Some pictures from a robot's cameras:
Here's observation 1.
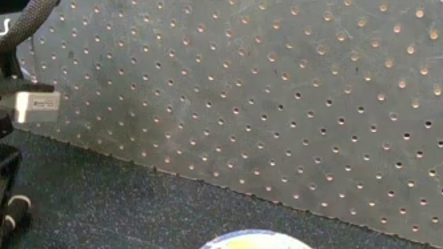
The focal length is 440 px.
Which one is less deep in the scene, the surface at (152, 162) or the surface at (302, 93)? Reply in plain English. Looks like the surface at (302, 93).
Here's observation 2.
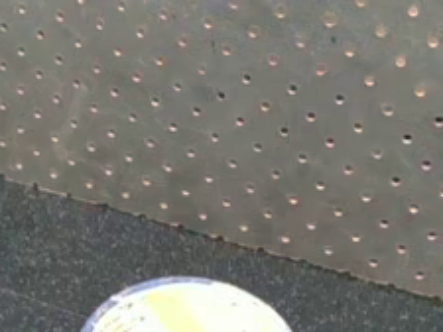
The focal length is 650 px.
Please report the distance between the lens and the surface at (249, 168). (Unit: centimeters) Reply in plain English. Roughly 38.0 cm.
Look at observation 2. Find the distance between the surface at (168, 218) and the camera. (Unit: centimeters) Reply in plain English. About 41.0 cm.
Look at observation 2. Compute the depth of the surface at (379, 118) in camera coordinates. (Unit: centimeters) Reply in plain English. Its depth is about 34.6 cm.
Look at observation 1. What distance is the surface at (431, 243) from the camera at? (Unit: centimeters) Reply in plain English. I'd estimate 34.6 cm.
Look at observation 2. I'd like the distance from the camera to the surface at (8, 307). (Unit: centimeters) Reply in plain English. Roughly 33.1 cm.
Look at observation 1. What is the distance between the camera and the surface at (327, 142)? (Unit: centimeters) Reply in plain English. Somewhere near 35.9 cm.
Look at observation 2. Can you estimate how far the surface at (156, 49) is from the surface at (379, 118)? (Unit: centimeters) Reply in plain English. Roughly 13.1 cm.
